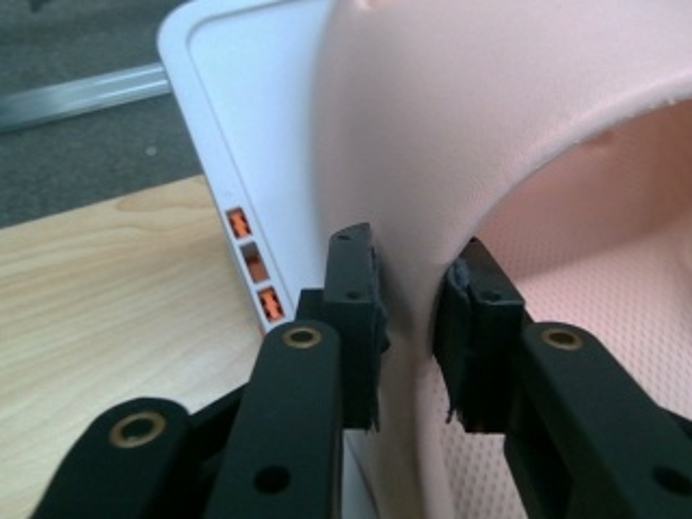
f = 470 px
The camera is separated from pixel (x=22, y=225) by 30.9 centimeters.
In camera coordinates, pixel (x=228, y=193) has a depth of 13.0 centimeters.
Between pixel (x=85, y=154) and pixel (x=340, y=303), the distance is 114.9 centimeters.
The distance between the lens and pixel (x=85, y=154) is 104.4 centimeters.
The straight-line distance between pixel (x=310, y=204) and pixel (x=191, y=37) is 7.2 centimeters.
